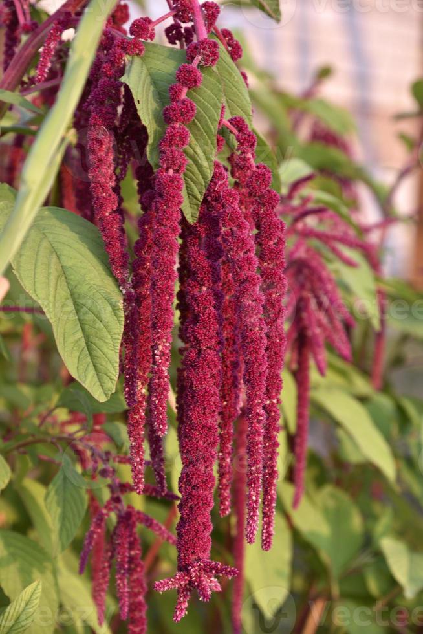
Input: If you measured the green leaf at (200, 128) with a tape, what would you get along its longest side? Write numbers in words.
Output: Twelve centimetres.
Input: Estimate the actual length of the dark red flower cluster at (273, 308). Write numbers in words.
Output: Twenty-nine centimetres.
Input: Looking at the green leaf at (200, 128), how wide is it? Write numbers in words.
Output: Five centimetres.
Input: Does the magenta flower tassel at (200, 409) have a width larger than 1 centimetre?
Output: Yep.
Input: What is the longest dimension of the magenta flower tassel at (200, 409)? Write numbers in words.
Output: Twenty-nine centimetres.
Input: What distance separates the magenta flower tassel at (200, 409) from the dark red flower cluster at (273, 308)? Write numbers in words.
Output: Eight centimetres.
